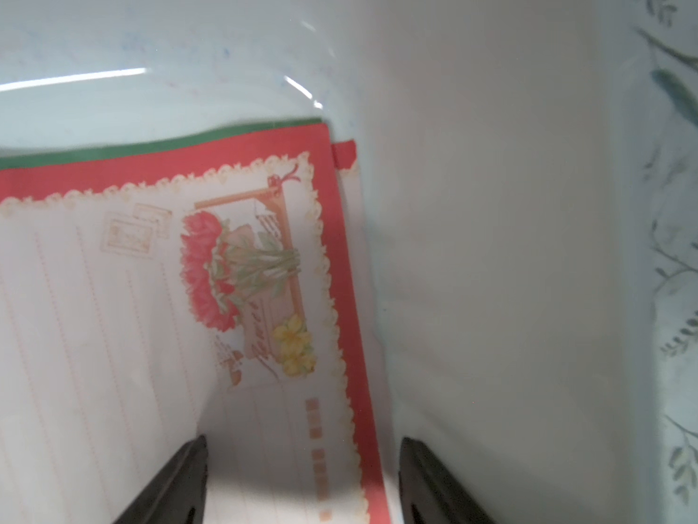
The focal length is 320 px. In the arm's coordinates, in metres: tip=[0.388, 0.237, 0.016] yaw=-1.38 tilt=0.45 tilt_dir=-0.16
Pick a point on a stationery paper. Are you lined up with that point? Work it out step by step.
Stationery paper: pixel (108, 309)
Going straight down, the gripper lands at: (307, 452)
Error right in the image ~ -0.055 m
Error up in the image ~ 0.043 m
Image right, in the arm's axes = (cos(yaw), sin(yaw)) = (cos(-1.38), sin(-1.38)) = (0.190, -0.982)
Image up, in the arm's axes = (-sin(yaw), cos(yaw)) = (0.982, 0.190)
Move = error right * image right + error up * image up = -0.055 * (0.190, -0.982) + 0.043 * (0.982, 0.190) = (0.032, 0.062) m
New position = tip + move = (0.388, 0.237) + (0.032, 0.062) = (0.420, 0.299) m
Length of the move = sqrt(0.032**2 + 0.062**2) = 0.070 m
Lined up (within 0.02 m)? 0.070 >= 0.02, so no
